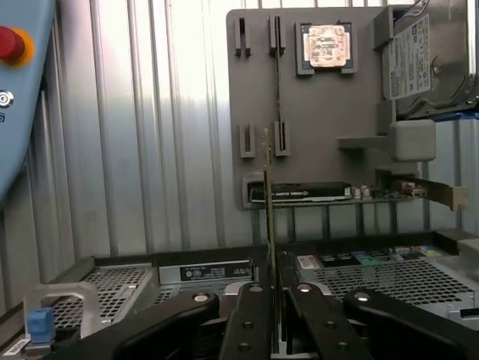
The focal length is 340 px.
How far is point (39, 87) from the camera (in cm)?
32.6
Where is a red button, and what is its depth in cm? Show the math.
Location: (6, 43)
Opposite edges: (6, 27), (6, 60)
Apparent span = 60 - 27 = 33 px
Real span ≈ 2.9 cm
Depth = focal length × real span / apparent span = 340 × 2.9 / 33 = 29.9 cm
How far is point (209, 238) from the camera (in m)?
0.372
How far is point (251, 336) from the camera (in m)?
0.078
